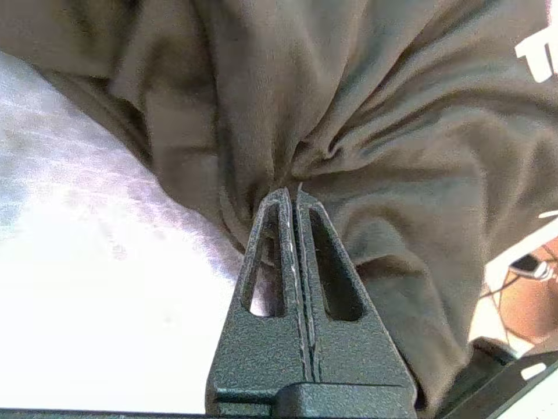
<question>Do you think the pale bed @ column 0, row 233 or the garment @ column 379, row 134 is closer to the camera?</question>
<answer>The pale bed.</answer>
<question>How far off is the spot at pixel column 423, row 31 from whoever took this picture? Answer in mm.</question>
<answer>About 153 mm.</answer>
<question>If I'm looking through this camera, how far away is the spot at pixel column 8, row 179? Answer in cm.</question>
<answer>About 11.9 cm.</answer>
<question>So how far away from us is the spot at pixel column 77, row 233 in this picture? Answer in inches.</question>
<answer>About 5.2 in.</answer>
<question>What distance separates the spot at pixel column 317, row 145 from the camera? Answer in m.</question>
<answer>About 0.140 m.</answer>
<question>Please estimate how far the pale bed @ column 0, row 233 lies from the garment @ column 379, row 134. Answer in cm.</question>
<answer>About 14.3 cm.</answer>
